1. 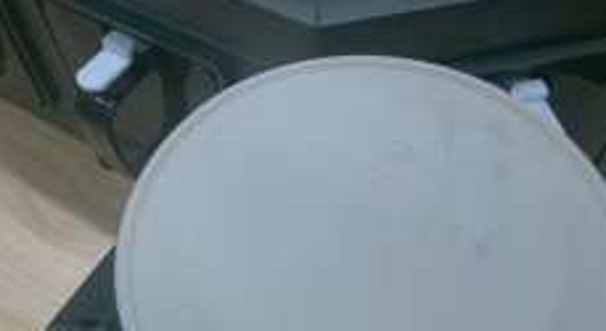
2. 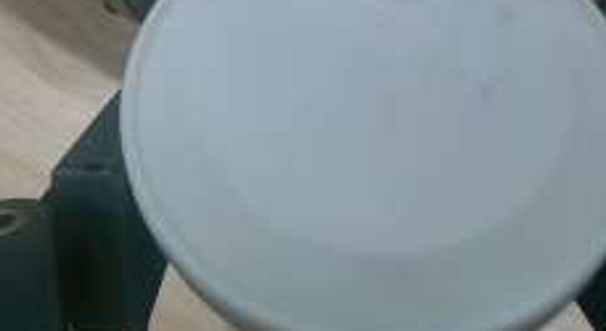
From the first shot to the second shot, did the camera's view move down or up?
Down
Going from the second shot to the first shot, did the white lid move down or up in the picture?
Down
